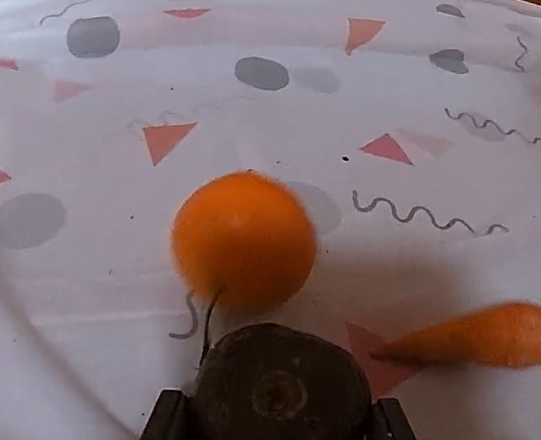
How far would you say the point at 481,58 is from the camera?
0.338 m

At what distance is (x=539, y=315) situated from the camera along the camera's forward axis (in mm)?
141

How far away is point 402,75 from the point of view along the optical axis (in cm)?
30.7

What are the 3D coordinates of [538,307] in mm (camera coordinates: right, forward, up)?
(85, 143, -26)

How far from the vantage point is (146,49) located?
28.0cm

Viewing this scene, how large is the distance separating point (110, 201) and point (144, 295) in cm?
4.9

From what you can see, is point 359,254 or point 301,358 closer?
point 301,358

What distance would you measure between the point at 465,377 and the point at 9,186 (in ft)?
0.589

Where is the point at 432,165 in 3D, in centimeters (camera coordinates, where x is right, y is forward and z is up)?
(7.8, 23.7, 2.8)

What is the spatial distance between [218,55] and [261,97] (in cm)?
4.7

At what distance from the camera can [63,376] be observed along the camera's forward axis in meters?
0.123

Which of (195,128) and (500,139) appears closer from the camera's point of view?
(195,128)

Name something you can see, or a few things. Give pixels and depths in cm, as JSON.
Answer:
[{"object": "orange", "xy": [244, 241], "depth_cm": 12.7}, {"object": "patterned tablecloth", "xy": [487, 96], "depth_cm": 30.9}, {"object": "carrot", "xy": [478, 335], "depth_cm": 14.1}]

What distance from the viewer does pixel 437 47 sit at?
32.7cm

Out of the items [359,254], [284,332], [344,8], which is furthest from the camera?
[344,8]

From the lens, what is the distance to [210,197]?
0.429ft

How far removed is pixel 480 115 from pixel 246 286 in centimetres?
22.2

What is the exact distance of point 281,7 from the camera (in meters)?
0.360
